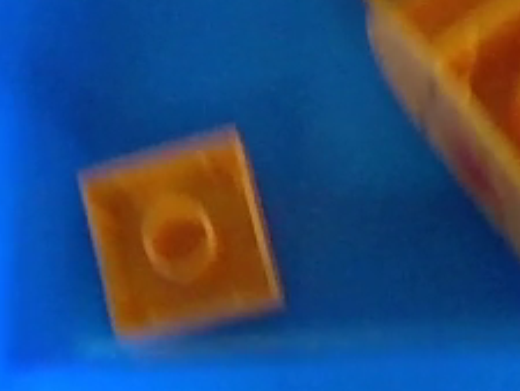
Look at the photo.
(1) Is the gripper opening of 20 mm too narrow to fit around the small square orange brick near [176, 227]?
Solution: Yep
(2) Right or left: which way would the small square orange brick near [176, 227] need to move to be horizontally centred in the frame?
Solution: right
